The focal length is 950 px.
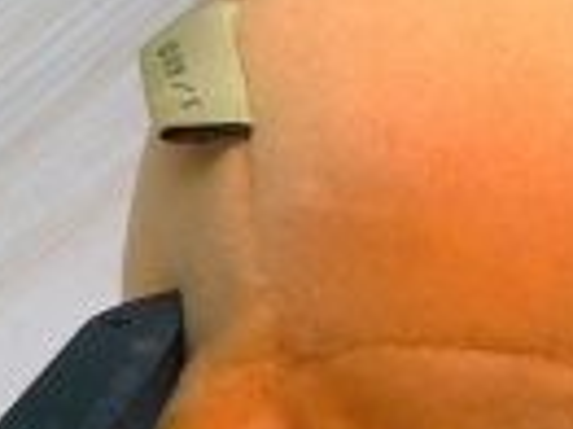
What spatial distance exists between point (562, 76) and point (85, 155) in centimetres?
18.0

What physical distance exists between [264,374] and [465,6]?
0.034 meters

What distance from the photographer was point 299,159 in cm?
7.7

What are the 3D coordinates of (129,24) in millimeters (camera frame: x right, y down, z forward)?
(-43, -53, 276)

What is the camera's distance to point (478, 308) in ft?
0.229

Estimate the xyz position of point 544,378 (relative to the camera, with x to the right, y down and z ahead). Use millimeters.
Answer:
(19, 12, 68)

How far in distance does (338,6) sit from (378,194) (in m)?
0.017

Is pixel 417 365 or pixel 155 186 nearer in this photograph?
pixel 417 365

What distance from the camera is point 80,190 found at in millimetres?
231

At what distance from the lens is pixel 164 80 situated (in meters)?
0.085

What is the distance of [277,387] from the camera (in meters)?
0.073

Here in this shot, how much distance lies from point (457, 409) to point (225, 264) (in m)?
0.022

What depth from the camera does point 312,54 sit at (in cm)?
7.9

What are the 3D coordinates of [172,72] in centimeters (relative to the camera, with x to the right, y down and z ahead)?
(-0.9, -1.2, 8.4)

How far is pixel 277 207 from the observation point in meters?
0.076

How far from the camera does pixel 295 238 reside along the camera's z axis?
75 millimetres

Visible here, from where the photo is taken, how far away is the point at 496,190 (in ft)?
0.234

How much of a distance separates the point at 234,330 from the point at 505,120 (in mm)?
27

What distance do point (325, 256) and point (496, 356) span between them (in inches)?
0.60
